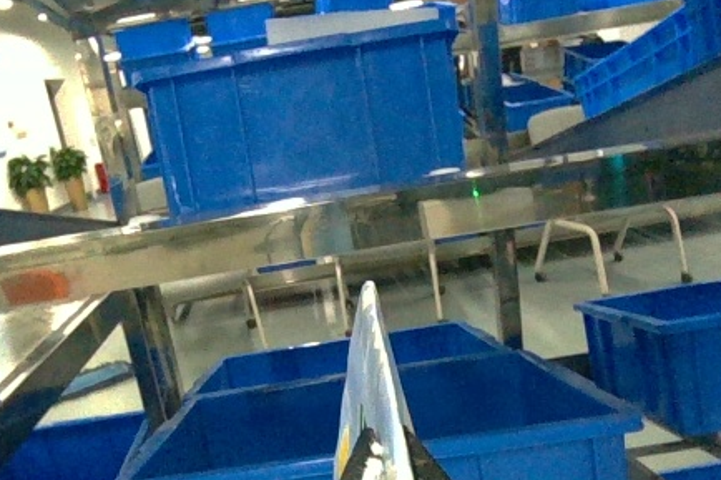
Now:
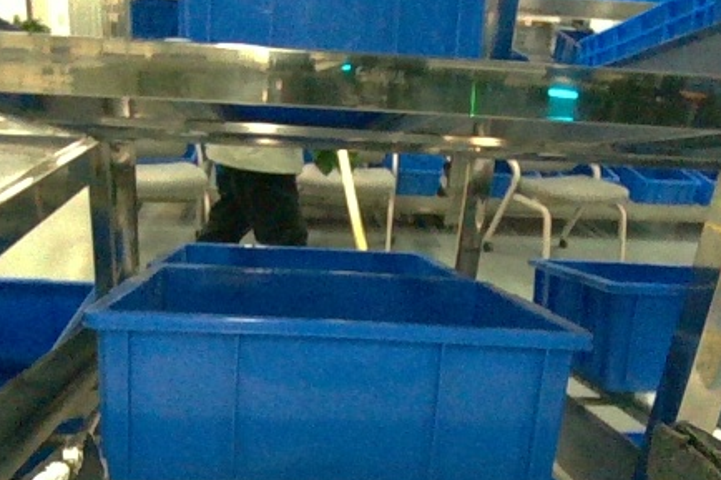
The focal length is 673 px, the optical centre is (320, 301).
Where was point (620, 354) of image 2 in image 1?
[690, 395]
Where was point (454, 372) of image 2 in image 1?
out of view
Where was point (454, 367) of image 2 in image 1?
[497, 475]
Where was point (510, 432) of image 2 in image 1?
out of view
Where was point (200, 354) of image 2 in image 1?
out of view
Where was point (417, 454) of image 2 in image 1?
out of view
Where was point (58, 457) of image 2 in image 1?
on the gripper
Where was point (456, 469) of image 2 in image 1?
out of view
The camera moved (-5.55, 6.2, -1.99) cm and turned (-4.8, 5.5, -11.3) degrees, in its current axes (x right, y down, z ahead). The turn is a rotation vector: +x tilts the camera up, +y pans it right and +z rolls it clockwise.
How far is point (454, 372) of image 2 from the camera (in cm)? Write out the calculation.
Same point in image 1: out of view, so can't triangulate
Estimated depth: about 63.0 cm
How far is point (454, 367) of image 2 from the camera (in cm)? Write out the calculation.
Same point in image 1: (497, 475)
Lens distortion: small
Corrected for the turn = (497, 475) rotated by (4.8, -5.5, 11.3) degrees = (397, 437)
Parallax in y = 437 - 367 = 70 px
Pixels from centre = 437 - 301 = 136 px
Depth = (focal length * move down - pixels from centre * move ahead) / parallax = (673 * 6.2 - 136 * (-1.99)) / 70 = (4172.6 - (-270.64)) / 70 = 4443.24 / 70 = 63.5 cm
